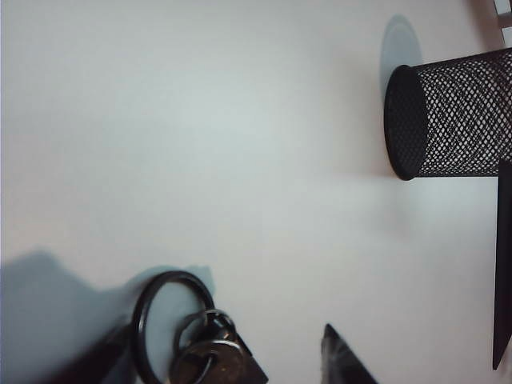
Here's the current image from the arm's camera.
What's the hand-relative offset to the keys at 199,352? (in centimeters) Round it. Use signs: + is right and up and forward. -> -1, -2, +1
